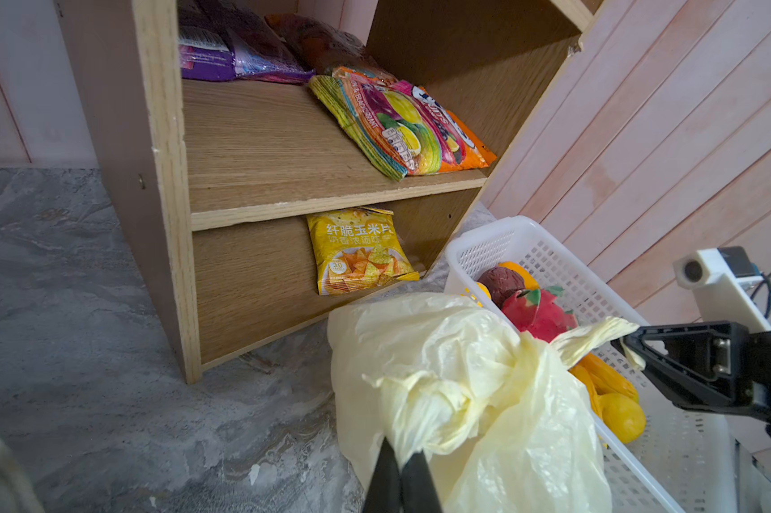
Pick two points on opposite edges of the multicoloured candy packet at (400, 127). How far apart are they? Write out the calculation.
Real span ≈ 14.3 cm
Edge pixels: (336, 68), (447, 171)
Apparent span = sqrt((447 - 336)^2 + (171 - 68)^2) = 151 px
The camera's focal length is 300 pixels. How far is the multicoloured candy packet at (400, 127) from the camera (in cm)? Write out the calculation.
Depth = focal length * real span / apparent span = 300 * 14.3 / 151 = 28.4 cm
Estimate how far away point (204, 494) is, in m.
0.218
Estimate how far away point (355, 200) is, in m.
0.224
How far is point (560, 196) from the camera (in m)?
0.682
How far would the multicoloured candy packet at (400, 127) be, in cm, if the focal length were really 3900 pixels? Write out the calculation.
Depth = focal length * real span / apparent span = 3900 * 14.3 / 151 = 369.3 cm
